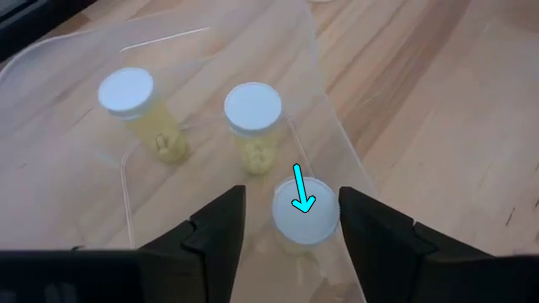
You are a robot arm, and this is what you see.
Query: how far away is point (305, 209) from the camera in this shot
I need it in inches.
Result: ~4.4 inches.
